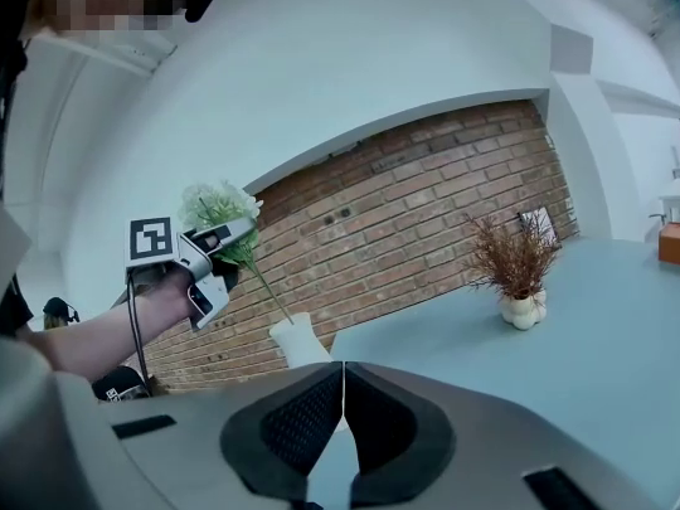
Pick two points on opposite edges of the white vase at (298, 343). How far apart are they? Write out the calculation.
Actual span ≈ 6.9 cm
Edge pixels: (280, 353), (315, 335)
Span in the image = √((315 − 280)² + (353 − 335)²) = 39 px
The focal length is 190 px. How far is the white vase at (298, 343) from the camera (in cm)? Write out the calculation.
Distance = focal length × actual span ÷ span in the image = 190 × 6.9 ÷ 39 = 33.6 cm
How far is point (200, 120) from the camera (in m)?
0.57
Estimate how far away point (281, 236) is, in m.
0.76
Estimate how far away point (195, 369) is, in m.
0.97
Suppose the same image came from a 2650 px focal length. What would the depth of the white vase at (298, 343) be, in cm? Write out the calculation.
Distance = focal length × actual span ÷ span in the image = 2650 × 6.9 ÷ 39 = 468.8 cm
